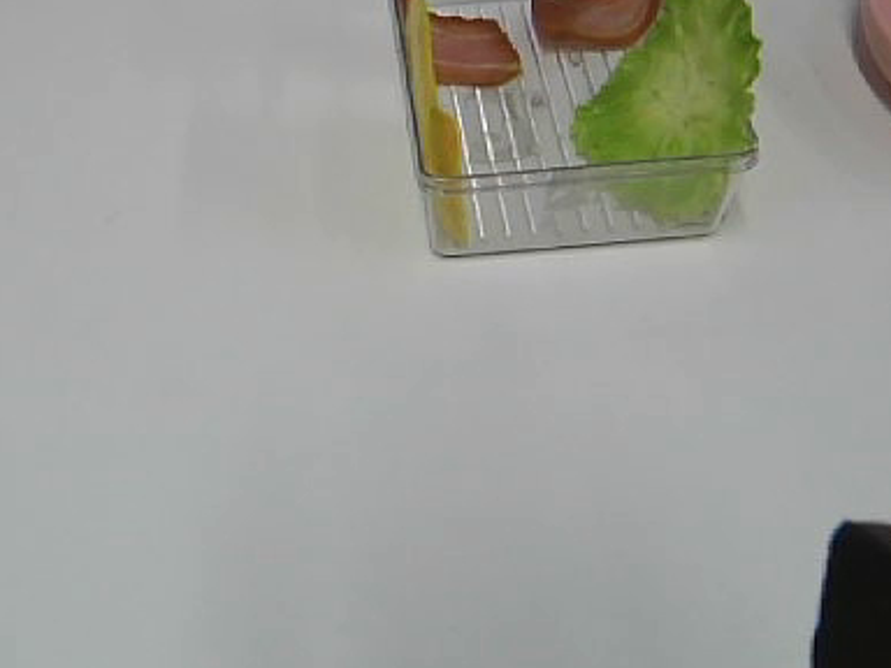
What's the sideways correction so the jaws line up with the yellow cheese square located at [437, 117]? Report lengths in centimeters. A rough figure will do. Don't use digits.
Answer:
Right: three centimetres.
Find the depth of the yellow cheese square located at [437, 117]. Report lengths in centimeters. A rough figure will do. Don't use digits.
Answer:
Forty-six centimetres.
